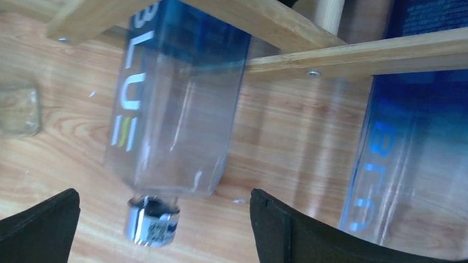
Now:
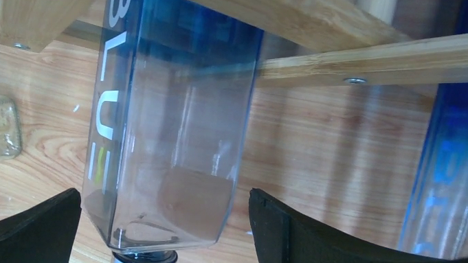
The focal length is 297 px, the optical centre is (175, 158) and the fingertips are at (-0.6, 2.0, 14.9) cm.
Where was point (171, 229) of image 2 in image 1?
[175, 185]
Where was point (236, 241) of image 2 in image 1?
[225, 208]
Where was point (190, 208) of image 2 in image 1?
[190, 171]
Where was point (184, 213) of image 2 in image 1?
[185, 174]
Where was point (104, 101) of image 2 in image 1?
[129, 83]
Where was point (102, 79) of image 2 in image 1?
[127, 67]
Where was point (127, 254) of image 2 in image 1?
[142, 200]
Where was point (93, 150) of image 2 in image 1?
[117, 121]
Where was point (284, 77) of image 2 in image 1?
[264, 71]
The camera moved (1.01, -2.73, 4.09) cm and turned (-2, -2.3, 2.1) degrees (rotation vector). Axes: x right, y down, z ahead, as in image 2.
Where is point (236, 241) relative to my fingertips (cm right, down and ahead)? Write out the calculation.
Same point in image 1: (225, 208)
Lens distortion: small
With the camera's turn undone = (225, 208) rotated by (2, 2.3, -2.1) degrees = (239, 196)
Disparity in y = 196 - 241 = -45 px
Pixels from centre = 196 - 158 = 38 px
Depth = (focal length * move down - pixels from centre * move ahead) / disparity = (297 * (-2.73) - 38 * 4.09) / (-45) = (-810.81 - 155.42) / (-45) = -966.23 / (-45) = 21.5 cm
Right of the camera = (x - centre x) * depth / focal length = (236 - 175) * 21.5 / 297 = 4.4 cm
Down from the camera = (y - centre y) * depth / focal length = (241 - 158) * 21.5 / 297 = 6.0 cm
Offset = (right, down, depth) - fingertips = (4.4, 6.0, 21.5) - (-0.6, 2.0, 14.9) = (5.0, 4.0, 6.6) cm
Between the fingers? no
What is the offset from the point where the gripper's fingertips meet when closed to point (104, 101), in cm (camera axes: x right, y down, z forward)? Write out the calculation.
Same point in image 1: (129, 83)
Lens distortion: small
With the camera's turn undone = (129, 83) rotated by (2, 2.3, -2.1) degrees = (138, 74)
Disparity in x = 138 - 104 = 34 px
Pixels from centre = 138 - 175 = -37 px
Depth = (focal length * move right - pixels from centre * move ahead) / disparity = (297 * 1.01 - (-37) * 4.09) / 34 = (299.97 - (-151.33)) / 34 = 451.3 / 34 = 13.3 cm
Right of the camera = (x - centre x) * depth / focal length = (104 - 175) * 13.3 / 297 = -3.2 cm
Down from the camera = (y - centre y) * depth / focal length = (101 - 158) * 13.3 / 297 = -2.6 cm
Offset = (right, down, depth) - fingertips = (-3.2, -2.6, 13.3) - (-0.6, 2.0, 14.9) = (-2.6, -4.6, -1.6) cm
Between the fingers? no
